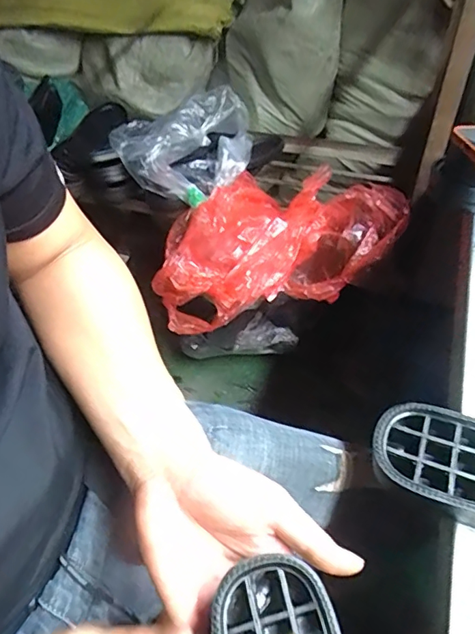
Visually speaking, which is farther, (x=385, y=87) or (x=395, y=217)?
(x=385, y=87)

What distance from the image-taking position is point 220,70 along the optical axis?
1.204m

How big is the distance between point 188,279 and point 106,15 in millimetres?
708

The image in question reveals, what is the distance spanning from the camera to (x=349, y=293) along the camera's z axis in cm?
103.3

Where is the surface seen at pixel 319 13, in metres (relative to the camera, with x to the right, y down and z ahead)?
(0.175, -0.651, 1.052)

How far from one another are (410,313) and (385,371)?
0.181 metres

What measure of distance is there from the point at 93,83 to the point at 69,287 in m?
0.987

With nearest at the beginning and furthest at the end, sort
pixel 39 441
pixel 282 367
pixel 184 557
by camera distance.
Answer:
pixel 184 557 → pixel 39 441 → pixel 282 367

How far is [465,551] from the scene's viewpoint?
32.0 cm

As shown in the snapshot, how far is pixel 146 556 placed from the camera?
31.3 cm

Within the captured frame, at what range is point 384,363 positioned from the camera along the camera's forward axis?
3.526 ft

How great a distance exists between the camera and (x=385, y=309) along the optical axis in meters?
0.988

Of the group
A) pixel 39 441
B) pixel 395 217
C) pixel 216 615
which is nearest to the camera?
pixel 216 615

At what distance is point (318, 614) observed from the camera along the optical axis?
0.278 m

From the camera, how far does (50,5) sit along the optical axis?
1.162m

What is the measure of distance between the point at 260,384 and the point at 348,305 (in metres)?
0.342

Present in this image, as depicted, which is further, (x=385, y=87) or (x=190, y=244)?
(x=385, y=87)

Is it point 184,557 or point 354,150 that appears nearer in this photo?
point 184,557

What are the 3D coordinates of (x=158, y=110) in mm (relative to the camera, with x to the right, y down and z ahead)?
(-192, -502, 1191)

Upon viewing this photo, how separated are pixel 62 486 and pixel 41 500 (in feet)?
0.075

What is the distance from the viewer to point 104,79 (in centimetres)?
118.7

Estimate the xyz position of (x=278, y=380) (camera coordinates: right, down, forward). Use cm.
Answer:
(10.3, 16.0, 124.1)

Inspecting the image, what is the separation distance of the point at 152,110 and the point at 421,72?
612 mm
